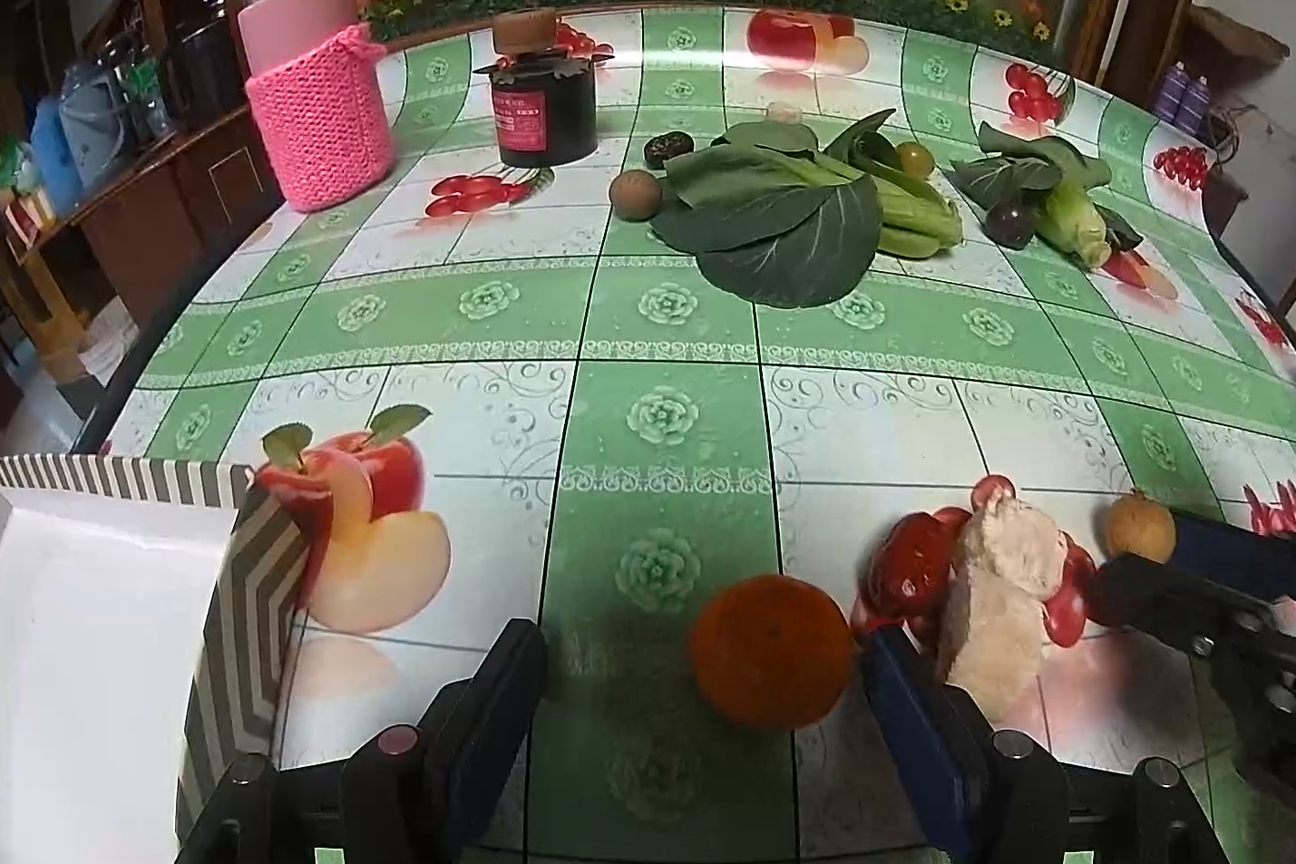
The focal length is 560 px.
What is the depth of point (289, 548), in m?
0.118
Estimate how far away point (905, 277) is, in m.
0.212
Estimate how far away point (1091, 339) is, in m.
0.205
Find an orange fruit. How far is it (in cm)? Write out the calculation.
Pixel: (772, 651)
Edge pixels: (689, 651), (853, 651)
Apparent span = 853 - 689 = 164 px
Physical span ~ 3.3 cm
Distance = focal length * physical span / apparent span = 560 * 3.3 / 164 = 11.3 cm
